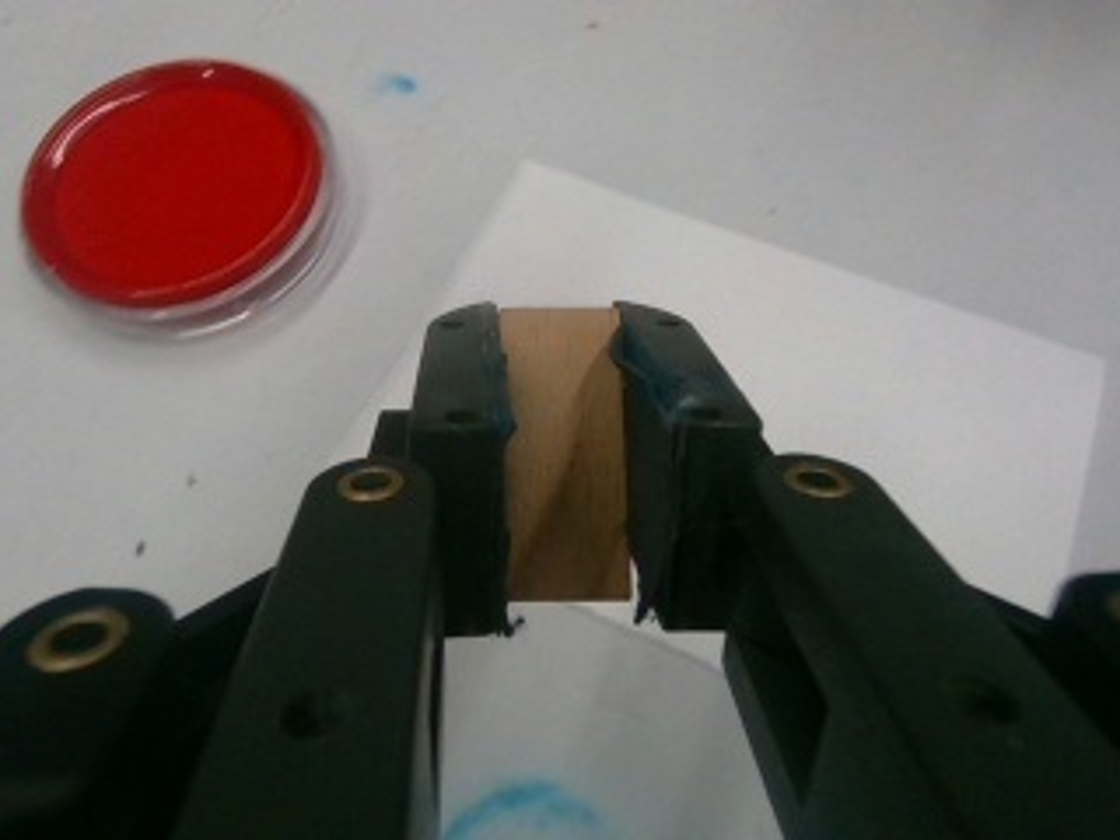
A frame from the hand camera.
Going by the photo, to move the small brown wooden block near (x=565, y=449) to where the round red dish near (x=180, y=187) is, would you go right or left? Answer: left
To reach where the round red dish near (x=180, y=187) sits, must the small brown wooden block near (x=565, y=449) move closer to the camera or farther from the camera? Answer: farther
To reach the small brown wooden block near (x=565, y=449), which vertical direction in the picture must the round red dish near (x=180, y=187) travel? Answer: down
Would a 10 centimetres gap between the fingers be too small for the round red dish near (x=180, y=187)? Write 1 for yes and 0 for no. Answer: 0
